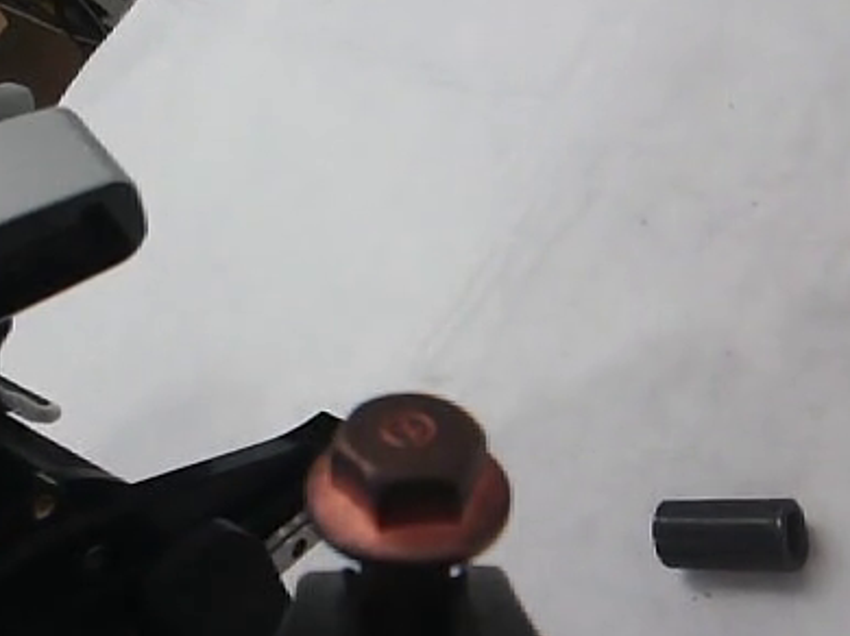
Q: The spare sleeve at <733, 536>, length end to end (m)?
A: I'd put the spare sleeve at <733, 536> at 0.037 m.
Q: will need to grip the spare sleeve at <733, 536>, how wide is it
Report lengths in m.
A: Probably around 0.017 m.
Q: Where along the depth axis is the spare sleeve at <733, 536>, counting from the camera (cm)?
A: Roughly 26.1 cm from the viewpoint.
